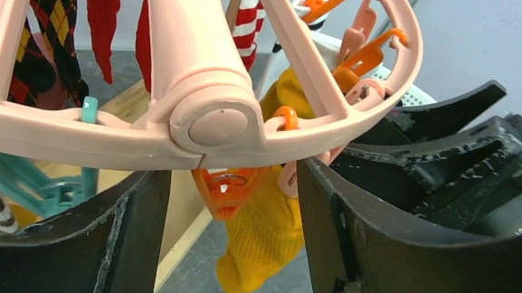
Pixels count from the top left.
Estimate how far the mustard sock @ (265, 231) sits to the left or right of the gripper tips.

1.9 cm right, approximately.

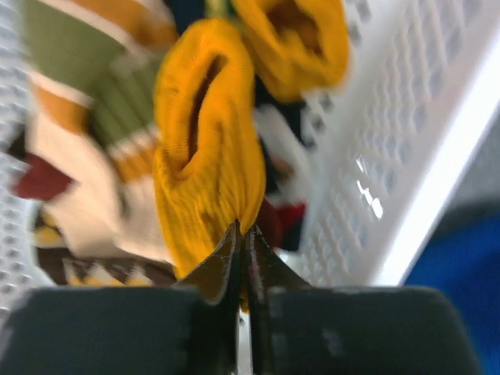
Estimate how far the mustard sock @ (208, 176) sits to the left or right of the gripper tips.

1.5 cm left, approximately.

